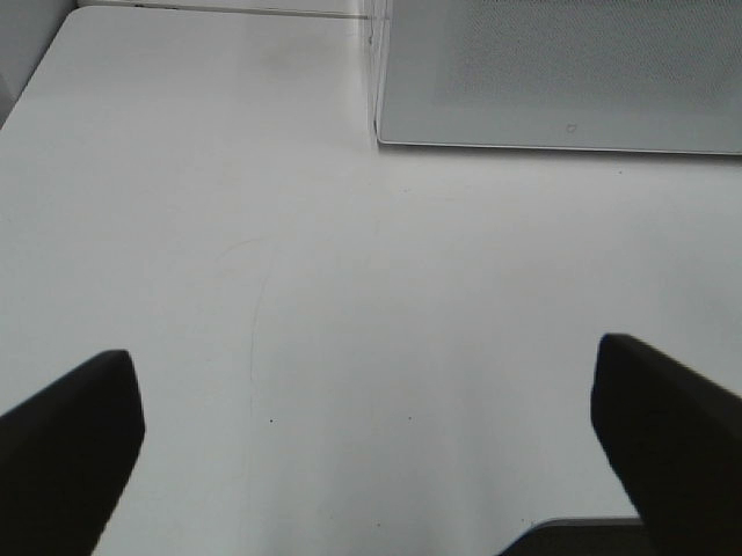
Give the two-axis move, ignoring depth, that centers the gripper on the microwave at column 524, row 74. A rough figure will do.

Correction is 137 mm to the right and 41 mm up.

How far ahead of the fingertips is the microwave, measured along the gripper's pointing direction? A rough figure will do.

403 mm from the fingertips.

